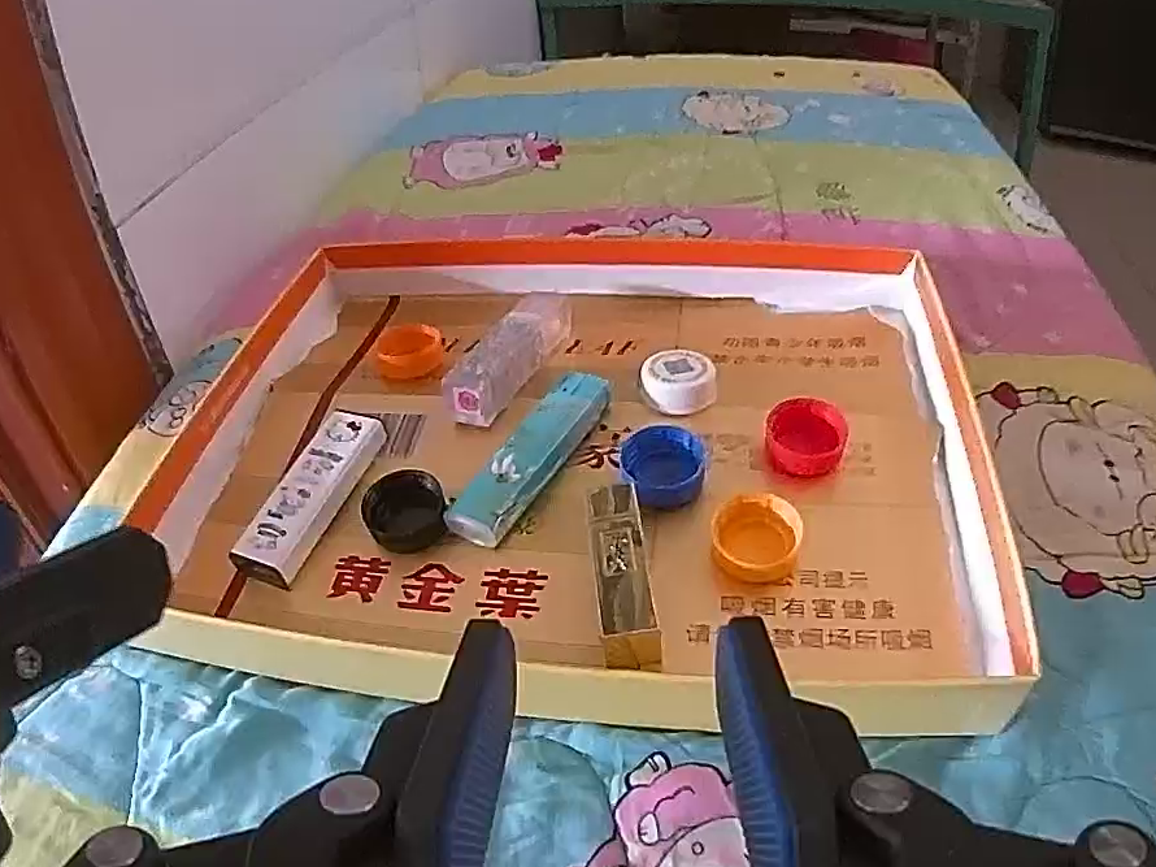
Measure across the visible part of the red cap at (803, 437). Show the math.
True size ~ 3.1 cm
Edges: (765, 437), (847, 437)
Size in pixels = 847 - 765 = 82 px
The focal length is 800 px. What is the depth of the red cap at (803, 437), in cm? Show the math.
Depth = focal length * true size / size in pixels = 800 * 3.1 / 82 = 30.2 cm
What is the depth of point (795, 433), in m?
0.299
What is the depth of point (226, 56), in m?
0.414
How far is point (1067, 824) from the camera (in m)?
0.183
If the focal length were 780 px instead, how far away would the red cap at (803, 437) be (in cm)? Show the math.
Depth = focal length * true size / size in pixels = 780 * 3.1 / 82 = 29.5 cm
